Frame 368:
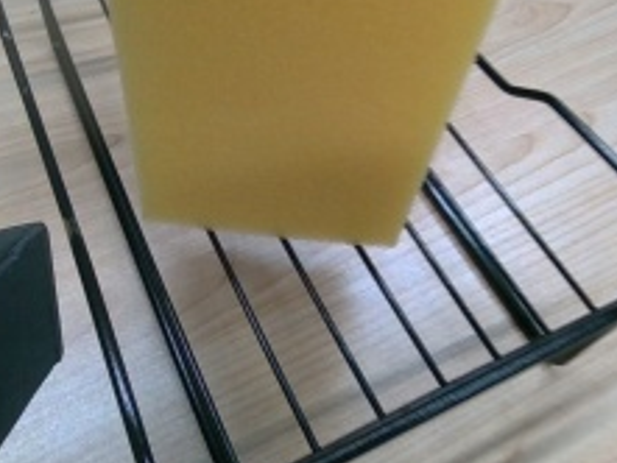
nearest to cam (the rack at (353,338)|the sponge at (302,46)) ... The sponge
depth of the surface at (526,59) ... 275 millimeters
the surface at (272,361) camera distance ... 183 millimeters
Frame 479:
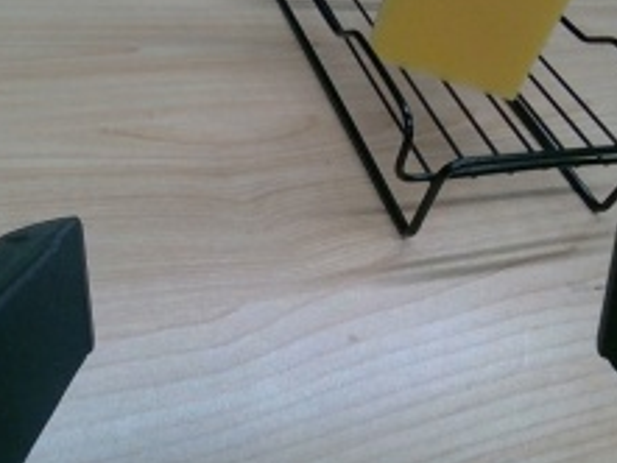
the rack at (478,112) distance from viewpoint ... 324 millimeters
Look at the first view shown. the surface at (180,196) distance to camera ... 148 millimeters
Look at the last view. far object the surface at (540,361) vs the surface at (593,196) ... The surface at (593,196)
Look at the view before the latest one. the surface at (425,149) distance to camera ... 135 millimeters
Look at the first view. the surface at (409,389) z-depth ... 186 millimeters
